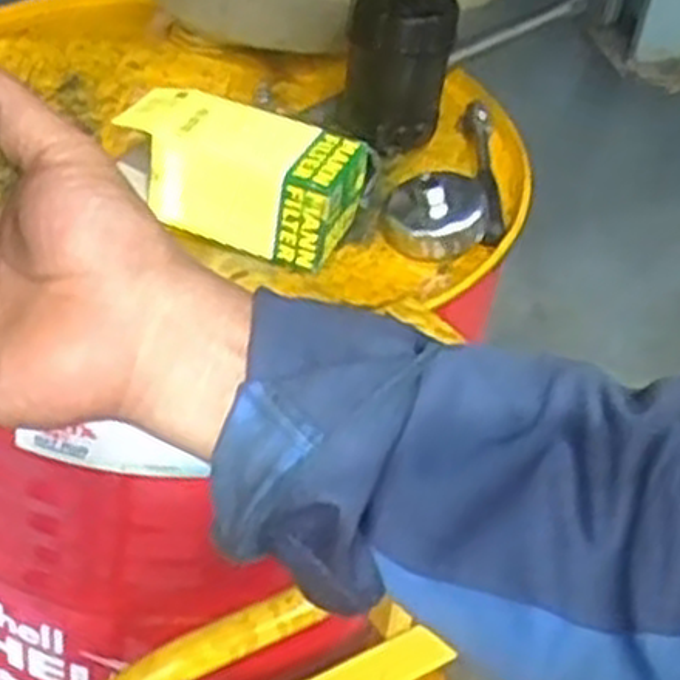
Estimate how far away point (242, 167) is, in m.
0.838
